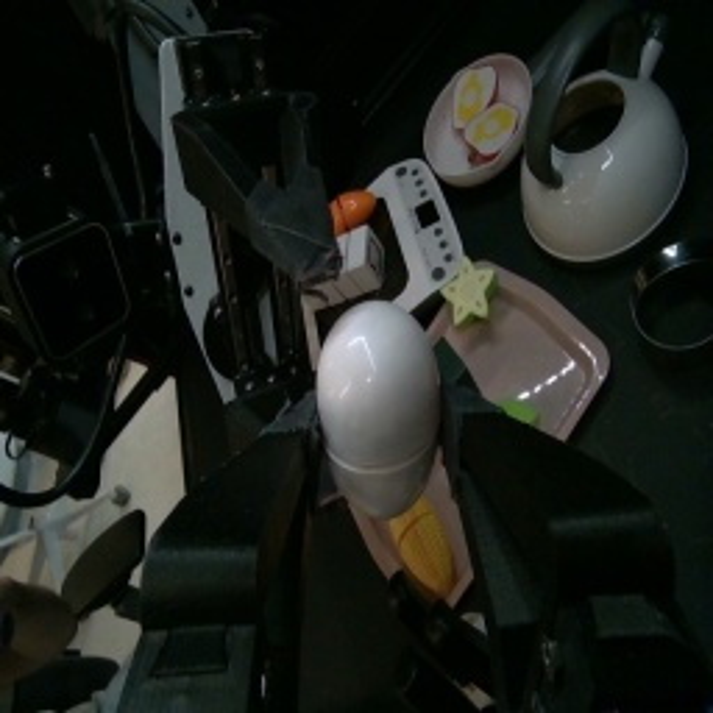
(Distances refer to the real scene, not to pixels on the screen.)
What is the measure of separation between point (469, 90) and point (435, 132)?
0.150 feet

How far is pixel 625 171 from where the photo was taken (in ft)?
1.02

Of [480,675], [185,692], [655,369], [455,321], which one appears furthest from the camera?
[455,321]

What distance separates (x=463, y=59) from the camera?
1.751 feet

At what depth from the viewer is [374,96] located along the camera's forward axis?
1.937ft

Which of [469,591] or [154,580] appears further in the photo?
[469,591]

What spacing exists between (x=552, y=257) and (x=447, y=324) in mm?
100

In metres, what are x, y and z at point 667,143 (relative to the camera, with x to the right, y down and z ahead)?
(0.221, -0.114, 0.311)

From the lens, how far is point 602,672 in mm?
65

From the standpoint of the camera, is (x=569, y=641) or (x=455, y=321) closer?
(x=569, y=641)

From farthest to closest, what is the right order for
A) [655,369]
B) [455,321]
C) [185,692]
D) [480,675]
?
1. [455,321]
2. [655,369]
3. [480,675]
4. [185,692]

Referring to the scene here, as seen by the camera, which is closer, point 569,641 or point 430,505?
point 569,641

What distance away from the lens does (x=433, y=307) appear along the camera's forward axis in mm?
418

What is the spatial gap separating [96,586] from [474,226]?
728 millimetres

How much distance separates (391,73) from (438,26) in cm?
7.7

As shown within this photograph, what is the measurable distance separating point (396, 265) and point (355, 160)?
202 millimetres

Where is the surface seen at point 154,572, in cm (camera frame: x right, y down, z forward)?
(-3.3, 2.7, 7.1)

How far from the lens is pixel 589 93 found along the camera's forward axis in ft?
1.24

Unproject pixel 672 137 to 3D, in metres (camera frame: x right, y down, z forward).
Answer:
(0.227, -0.117, 0.313)

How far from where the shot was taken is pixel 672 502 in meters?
0.27

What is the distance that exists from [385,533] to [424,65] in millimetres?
451

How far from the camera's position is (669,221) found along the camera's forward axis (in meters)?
0.33

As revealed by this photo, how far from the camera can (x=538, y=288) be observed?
14.37 inches
